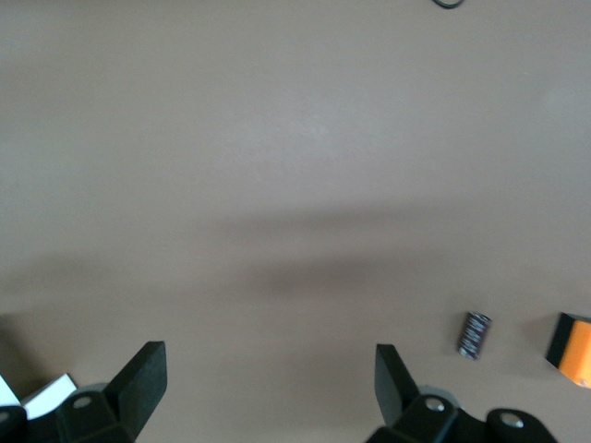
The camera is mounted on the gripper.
Operator: Find the distance between the orange box @ (574, 360) and the camera.
Robot: 0.477 m
Operator: the depth at the spot at (214, 293)?
Robot: 0.537 m
Operator: What distance separates the spot at (208, 91) from the camera?
Robot: 0.494 m
Operator: Would you say the spot at (440, 347) lies more than 0.7 m from where the camera is?
Robot: no
Operator: Looking at this photo, what's the depth of the spot at (73, 39)?
Robot: 0.492 m
Operator: what is distance of the spot at (241, 159) to the camera
Robot: 0.506 m
Operator: Please tell me the depth of the spot at (84, 381) as seen from the camera.
Robot: 0.571 m
